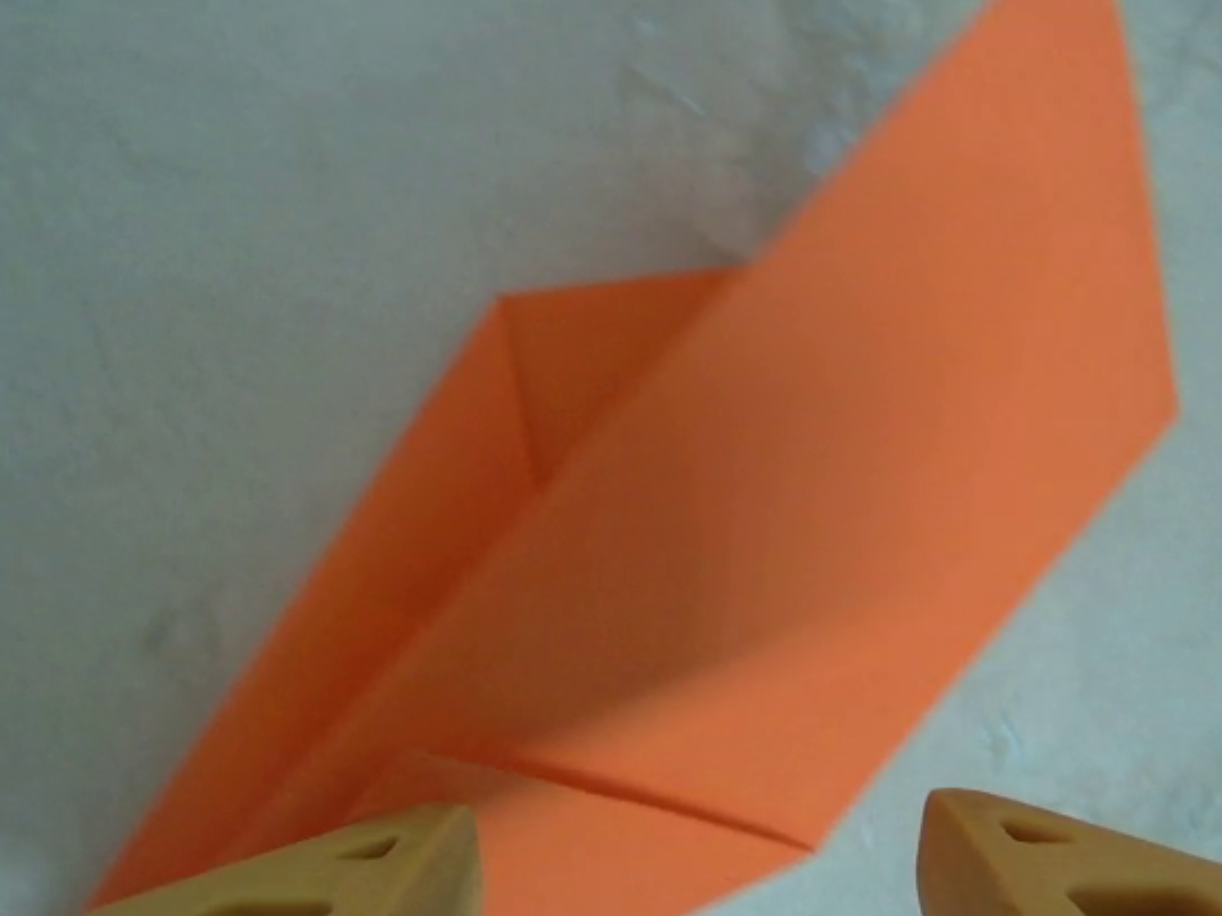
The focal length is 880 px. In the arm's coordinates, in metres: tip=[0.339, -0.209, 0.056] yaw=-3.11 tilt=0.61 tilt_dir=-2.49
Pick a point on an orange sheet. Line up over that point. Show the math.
Orange sheet: at (696, 530)
Going straight down, the gripper lands at: (568, 728)
Offset right in the picture ≈ 0.021 m
Offset up in the picture ≈ 0.027 m
Picture right, in the arm's axes = (cos(yaw), sin(yaw)) = (cos(-3.11), sin(-3.11)) = (-1.000, -0.032)
Picture up, in the arm's axes = (-sin(yaw), cos(yaw)) = (0.032, -1.000)
Move = offset right · picture right + offset up · picture up = 0.021 · (-1.000, -0.032) + 0.027 · (0.032, -1.000) = (-0.020, -0.028) m
New position = tip + move = (0.339, -0.209) + (-0.020, -0.028) = (0.319, -0.237) m
Length of the move = √((-0.020)² + (-0.028)²) = 0.034 m
Lined up to begin with (within 0.02 m)? 0.034 ≥ 0.02, so no
